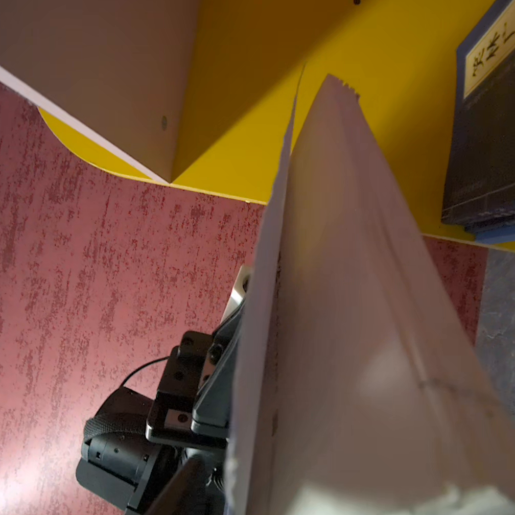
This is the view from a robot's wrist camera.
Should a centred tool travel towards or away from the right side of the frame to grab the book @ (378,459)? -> towards
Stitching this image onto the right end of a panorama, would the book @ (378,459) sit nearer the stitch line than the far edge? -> no
